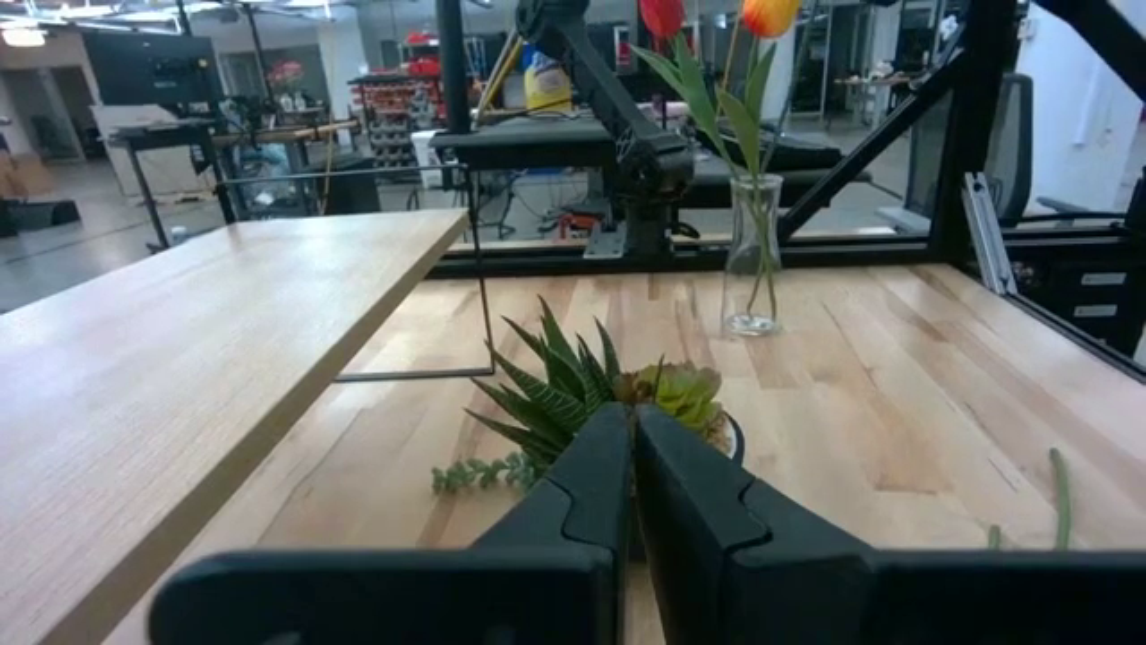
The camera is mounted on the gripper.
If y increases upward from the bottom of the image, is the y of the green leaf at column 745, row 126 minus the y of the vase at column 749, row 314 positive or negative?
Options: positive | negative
positive
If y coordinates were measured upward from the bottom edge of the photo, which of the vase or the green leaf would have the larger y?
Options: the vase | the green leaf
the green leaf
